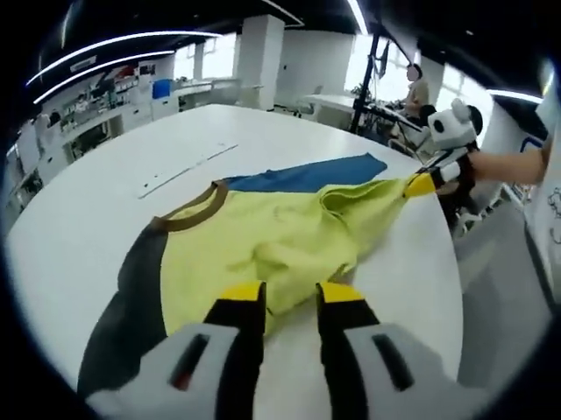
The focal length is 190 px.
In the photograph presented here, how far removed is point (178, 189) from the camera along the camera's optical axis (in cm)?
29.0

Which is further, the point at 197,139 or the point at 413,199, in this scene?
the point at 197,139

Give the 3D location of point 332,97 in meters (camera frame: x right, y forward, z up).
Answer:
(0.637, 2.311, 1.579)

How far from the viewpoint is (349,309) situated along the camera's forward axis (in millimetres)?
81

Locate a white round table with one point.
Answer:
(79, 219)

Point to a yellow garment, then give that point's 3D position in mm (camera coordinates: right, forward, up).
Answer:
[272, 236], at (-22, 237, -40)

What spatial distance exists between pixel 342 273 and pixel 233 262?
124 millimetres

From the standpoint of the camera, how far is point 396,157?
59.3cm

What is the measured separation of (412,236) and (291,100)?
16.851 ft

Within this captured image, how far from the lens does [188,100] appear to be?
2422 mm

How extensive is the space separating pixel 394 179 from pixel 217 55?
20.299ft

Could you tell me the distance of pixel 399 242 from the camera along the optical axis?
0.849ft

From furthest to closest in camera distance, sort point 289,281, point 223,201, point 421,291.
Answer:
point 223,201 → point 421,291 → point 289,281

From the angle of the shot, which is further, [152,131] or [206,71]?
[206,71]

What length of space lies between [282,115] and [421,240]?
762 millimetres

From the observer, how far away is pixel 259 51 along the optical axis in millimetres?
3053

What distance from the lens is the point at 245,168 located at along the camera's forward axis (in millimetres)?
372

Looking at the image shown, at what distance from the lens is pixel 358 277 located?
203 millimetres

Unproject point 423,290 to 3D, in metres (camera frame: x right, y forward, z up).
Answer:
(0.190, 0.188, -0.120)

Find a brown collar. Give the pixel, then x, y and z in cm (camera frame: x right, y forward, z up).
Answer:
(188, 214), at (-14.4, 23.8, -1.3)
